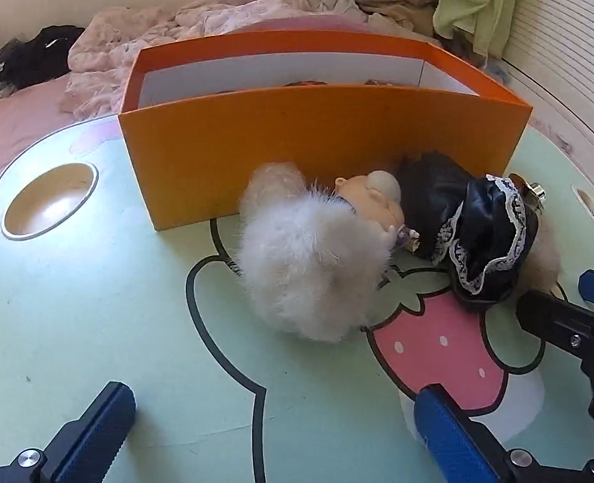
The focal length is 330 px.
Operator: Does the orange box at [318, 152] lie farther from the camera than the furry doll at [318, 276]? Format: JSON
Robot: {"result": true}
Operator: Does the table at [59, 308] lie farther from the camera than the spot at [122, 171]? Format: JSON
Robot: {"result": false}
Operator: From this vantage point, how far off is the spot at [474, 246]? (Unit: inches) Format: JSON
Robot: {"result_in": 4.7}
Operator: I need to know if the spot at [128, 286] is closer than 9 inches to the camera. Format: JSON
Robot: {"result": true}
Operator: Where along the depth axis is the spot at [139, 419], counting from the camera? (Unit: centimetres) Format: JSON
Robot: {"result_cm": 9.8}
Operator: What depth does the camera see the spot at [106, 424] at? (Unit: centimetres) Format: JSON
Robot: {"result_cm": 7.6}
